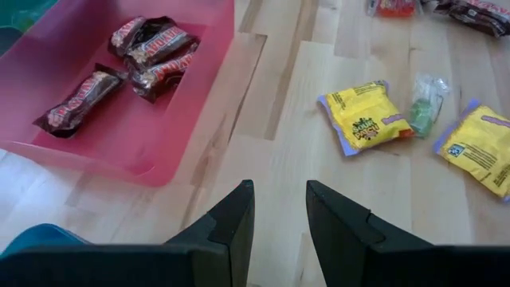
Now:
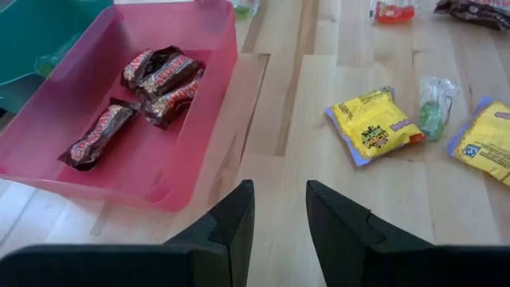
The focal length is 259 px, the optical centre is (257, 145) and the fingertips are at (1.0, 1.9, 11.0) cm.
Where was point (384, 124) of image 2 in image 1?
[376, 117]
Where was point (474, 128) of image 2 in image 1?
[461, 129]
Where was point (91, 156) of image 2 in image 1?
[70, 123]
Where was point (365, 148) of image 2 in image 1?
[355, 139]
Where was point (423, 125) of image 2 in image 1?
[413, 121]
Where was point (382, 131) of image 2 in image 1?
[373, 123]
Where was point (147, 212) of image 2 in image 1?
[127, 185]
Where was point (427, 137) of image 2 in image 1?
[416, 133]
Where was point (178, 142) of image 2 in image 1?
[166, 116]
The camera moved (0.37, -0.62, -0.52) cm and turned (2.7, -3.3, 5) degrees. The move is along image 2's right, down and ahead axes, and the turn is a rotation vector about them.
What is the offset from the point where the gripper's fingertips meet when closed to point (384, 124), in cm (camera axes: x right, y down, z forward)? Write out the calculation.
In image 1: (376, 117)
Lens distortion: small
With the camera's turn undone = (376, 117) rotated by (-2.7, 3.3, -5) degrees = (391, 118)
Parallax in x = 391 − 384 = 7 px, too small to triangulate
Estimated depth ≈ 24.5 cm
Right of the camera = (x − centre x) × depth ÷ focal length = (384 − 257) × 24.5 ÷ 259 = 12.0 cm
Down from the camera = (y − centre y) × depth ÷ focal length = (124 − 145) × 24.5 ÷ 259 = -2.0 cm
From the fingertips = (right, down, depth) − fingertips = (12.0, -2.0, 24.5) − (1.0, 1.9, 11.0) = (11.0, -3.9, 13.5) cm
Would the fingertips close on that exact spot? no
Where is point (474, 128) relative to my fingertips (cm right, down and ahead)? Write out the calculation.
In image 1: (461, 129)
Lens distortion: small, but there's too little parallax to triangulate reliably
Estimated depth ≈ 24.0 cm
Right of the camera ≈ 20.4 cm
Down from the camera ≈ -1.6 cm
From the fingertips = (right, down, depth) − fingertips = (20.4, -1.6, 24.0) − (1.0, 1.9, 11.0) = (19.4, -3.5, 13.0) cm
Would the fingertips close on that exact spot? no
